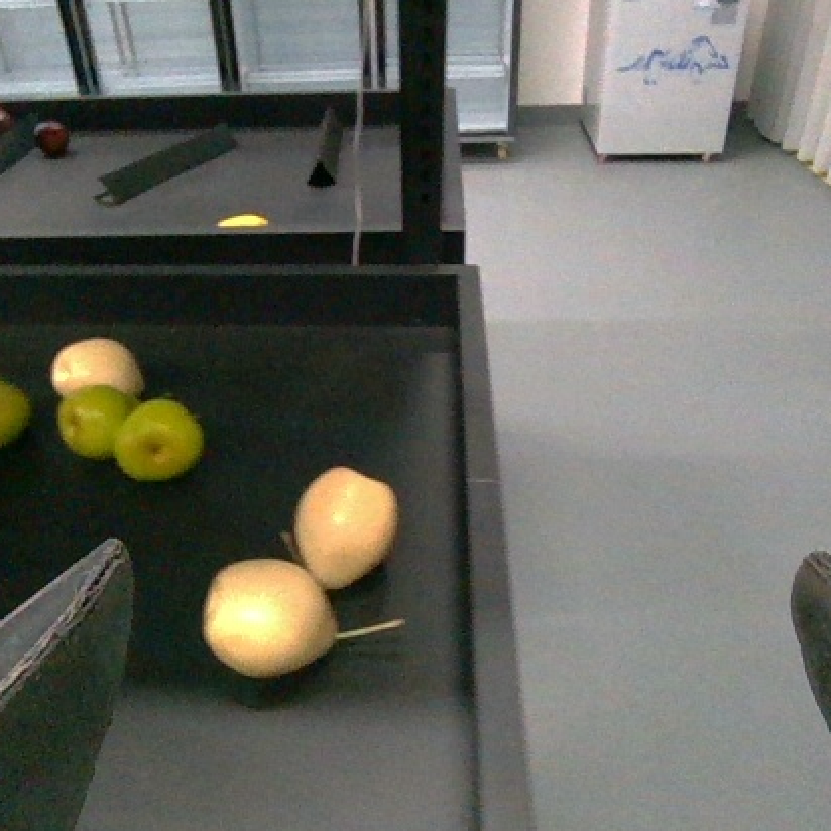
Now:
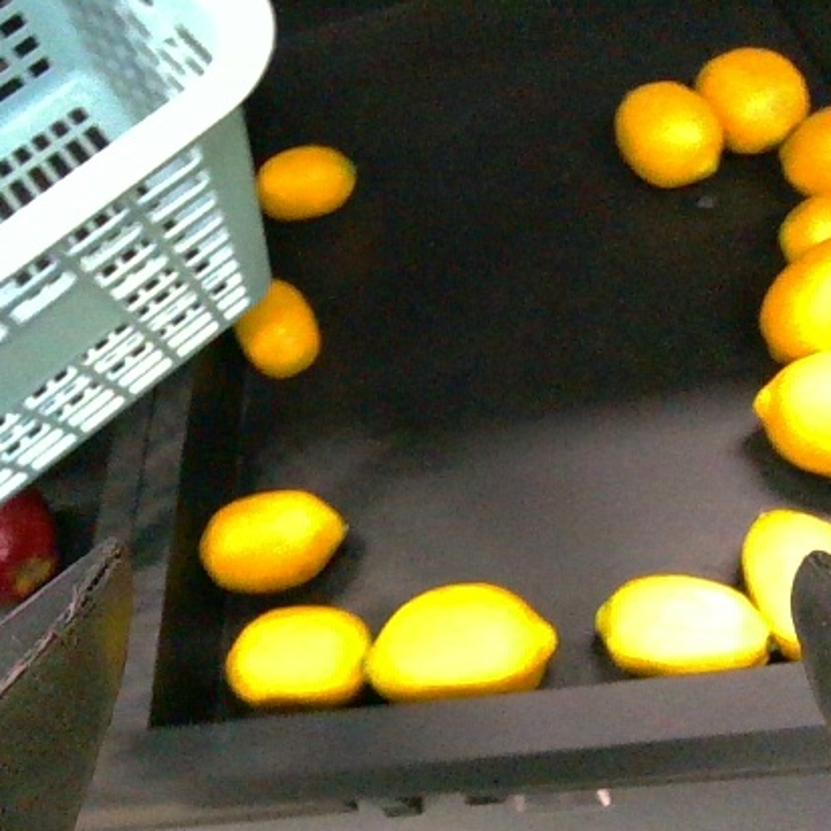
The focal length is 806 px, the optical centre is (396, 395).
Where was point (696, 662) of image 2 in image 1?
out of view
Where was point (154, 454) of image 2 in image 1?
hidden
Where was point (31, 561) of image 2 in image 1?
out of view
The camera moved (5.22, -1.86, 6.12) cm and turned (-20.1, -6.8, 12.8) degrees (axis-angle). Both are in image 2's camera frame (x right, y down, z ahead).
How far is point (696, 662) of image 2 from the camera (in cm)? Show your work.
Match in image 1: out of view, so can't triangulate
Depth by eye ≈ 36.7 cm
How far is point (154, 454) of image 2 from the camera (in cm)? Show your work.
Match in image 1: hidden, so can't triangulate
Depth by eye ≈ 49.5 cm
